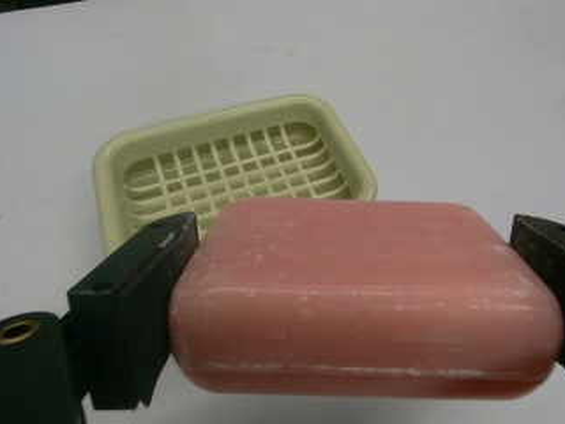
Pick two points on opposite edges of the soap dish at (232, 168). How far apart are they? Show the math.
Real size ~ 12.0 cm
Opposite edges: (96, 195), (354, 142)
Size in the image = sqrt((354 - 96)**2 + (195 - 142)**2) = 263 px
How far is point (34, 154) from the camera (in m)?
0.214
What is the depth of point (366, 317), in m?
0.067
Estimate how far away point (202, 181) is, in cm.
19.1
